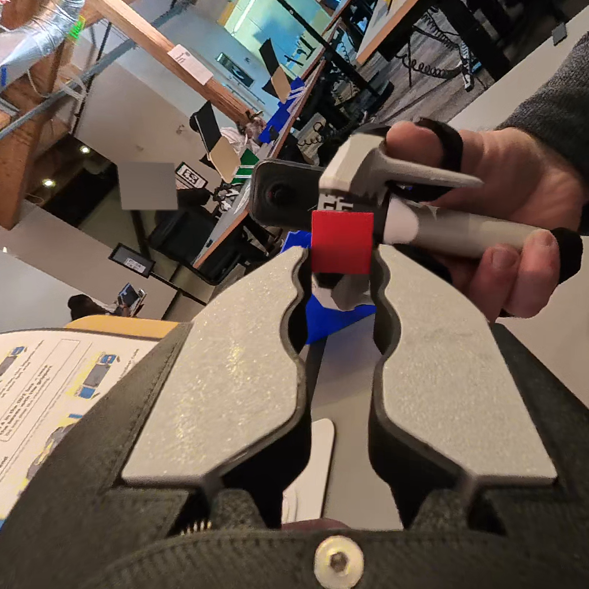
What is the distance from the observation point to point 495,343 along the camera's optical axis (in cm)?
8.3

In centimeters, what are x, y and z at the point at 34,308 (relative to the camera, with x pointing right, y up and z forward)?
(-259.3, -13.7, 446.4)

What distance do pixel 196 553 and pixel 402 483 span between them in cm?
3.7

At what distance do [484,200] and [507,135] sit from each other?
4.3cm

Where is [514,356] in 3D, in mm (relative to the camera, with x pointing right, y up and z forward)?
(47, -13, 79)

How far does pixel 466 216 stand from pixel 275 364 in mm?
163

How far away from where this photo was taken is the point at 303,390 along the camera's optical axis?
77mm

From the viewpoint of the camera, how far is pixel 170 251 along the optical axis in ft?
10.909

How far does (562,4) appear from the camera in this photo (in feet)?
6.408

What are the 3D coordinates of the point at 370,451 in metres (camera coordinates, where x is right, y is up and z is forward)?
(0.016, -0.031, 0.079)

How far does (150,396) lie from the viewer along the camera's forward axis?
0.079m

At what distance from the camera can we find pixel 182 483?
6.5 cm

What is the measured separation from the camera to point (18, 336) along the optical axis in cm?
57.5

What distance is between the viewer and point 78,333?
546mm

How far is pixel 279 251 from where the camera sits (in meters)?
3.936

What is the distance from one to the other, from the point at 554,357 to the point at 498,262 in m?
0.166
